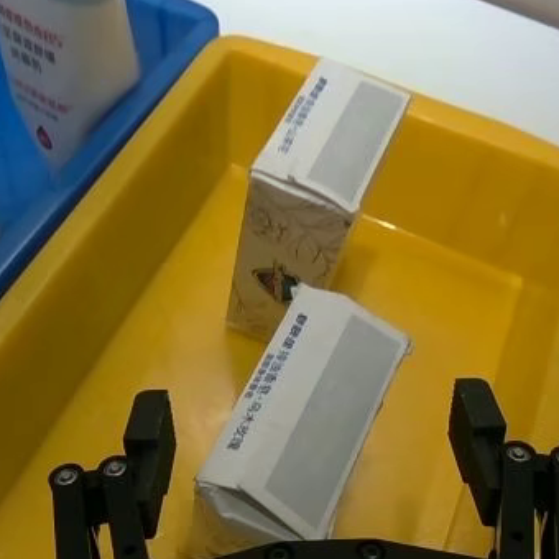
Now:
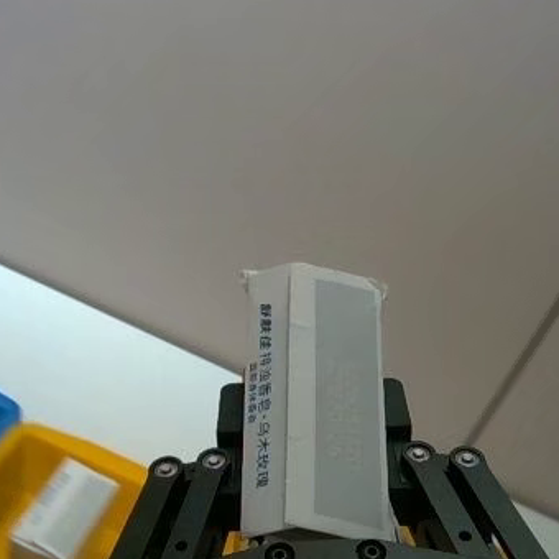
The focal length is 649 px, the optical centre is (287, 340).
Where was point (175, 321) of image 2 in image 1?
out of view
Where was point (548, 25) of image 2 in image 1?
out of view
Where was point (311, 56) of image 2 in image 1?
out of view
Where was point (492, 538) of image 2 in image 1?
on the gripper
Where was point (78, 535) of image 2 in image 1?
[359, 169]
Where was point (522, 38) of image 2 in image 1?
out of view
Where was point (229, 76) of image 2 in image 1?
out of view
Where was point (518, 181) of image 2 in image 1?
out of view
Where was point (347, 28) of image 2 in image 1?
out of view
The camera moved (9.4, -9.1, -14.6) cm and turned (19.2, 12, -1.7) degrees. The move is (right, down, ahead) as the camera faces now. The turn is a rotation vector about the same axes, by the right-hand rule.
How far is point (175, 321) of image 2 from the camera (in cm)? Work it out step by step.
Same point in image 1: out of view, so can't triangulate
Depth by eye ≈ 62.8 cm
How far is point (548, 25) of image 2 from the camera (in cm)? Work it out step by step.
Same point in image 1: out of view, so can't triangulate
Depth by eye ≈ 38.7 cm
